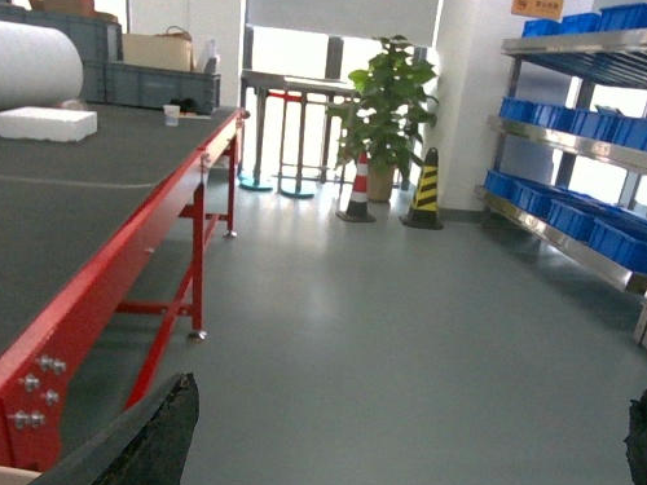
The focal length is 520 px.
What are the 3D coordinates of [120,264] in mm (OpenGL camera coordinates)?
(-356, -40, -928)

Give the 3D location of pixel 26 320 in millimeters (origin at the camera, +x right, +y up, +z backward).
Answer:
(-382, -101, -677)

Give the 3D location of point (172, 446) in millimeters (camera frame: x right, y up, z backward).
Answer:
(-26, -35, -87)

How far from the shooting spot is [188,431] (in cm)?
9.6

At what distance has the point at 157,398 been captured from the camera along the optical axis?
8.8cm

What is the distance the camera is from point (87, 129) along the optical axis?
1.925 metres

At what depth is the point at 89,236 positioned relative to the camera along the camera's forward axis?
983mm

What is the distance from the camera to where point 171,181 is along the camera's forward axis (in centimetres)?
142.7

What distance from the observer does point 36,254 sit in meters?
0.879

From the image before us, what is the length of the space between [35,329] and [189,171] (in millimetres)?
1054

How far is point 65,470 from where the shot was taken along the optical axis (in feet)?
0.234

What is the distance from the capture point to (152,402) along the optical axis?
8.7 centimetres

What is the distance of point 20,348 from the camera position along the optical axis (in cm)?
60.8
